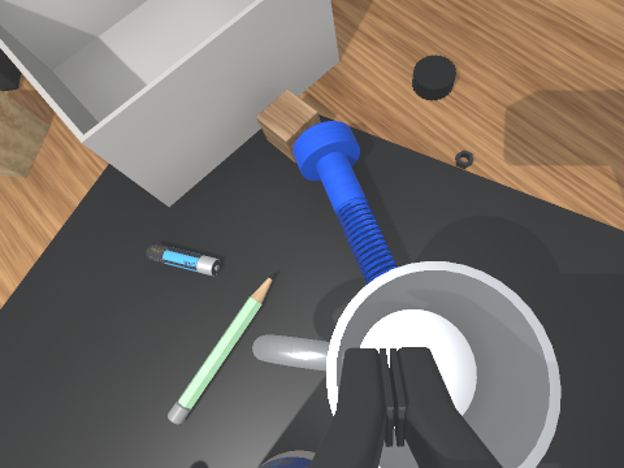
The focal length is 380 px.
1. Tell me how far into the scene the point at column 61, row 193 sits, measured from the camera.
1: 94 cm
2: 51 cm
3: 28 cm
3
2. The cube at column 286, row 121 is it farther from camera than the point at column 68, row 204?
1: No
2: Yes
1
3. Distance, the battery at column 183, row 259 to the bolt at column 345, row 191?
1: 3 cm
2: 10 cm
3: 6 cm
2
4. Tell me the distance between the camera and the bin at column 181, row 100.
1: 3 cm
2: 21 cm
3: 11 cm
4: 6 cm
2
5. Measure the cap at column 433, row 77 to the pencil at column 219, row 354, straight line.
1: 12 cm
2: 66 cm
3: 38 cm
4: 22 cm
4
6. The point at column 61, row 193 to the bin at column 181, row 100, how far?
1: 13 cm
2: 25 cm
3: 49 cm
4: 7 cm
1
